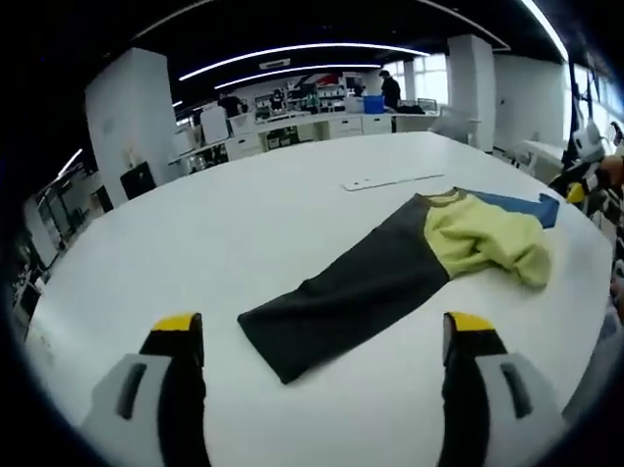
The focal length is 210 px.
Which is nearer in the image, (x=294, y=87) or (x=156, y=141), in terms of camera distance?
(x=156, y=141)

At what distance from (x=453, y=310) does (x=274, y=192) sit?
45.7cm

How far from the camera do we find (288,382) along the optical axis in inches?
6.13

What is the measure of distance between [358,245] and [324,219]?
9.9 centimetres

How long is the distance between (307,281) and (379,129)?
2425 millimetres

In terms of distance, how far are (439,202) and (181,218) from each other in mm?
642

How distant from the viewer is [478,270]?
215 mm

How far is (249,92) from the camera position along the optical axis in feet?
16.422

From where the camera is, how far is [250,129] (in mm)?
1942

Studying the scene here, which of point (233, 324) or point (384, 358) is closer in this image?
point (384, 358)

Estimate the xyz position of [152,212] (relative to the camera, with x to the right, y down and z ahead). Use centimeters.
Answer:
(-60.1, -7.5, 60.8)

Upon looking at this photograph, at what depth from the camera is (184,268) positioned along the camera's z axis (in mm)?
321

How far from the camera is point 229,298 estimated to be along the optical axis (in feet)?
0.838

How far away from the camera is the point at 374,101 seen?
2102 mm

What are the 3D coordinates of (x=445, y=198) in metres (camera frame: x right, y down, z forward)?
(0.277, -0.072, 0.362)

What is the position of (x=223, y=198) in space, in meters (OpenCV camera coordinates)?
(-0.253, -0.098, 0.548)

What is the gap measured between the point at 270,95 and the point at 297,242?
245.01 inches

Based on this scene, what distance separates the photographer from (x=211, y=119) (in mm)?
1755

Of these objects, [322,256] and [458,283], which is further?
[322,256]

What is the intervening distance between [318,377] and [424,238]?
234 millimetres

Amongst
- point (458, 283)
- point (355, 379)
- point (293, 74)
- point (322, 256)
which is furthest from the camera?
point (293, 74)

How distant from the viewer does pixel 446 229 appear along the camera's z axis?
283mm

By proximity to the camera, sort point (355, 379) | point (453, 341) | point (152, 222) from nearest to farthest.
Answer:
point (453, 341) → point (355, 379) → point (152, 222)
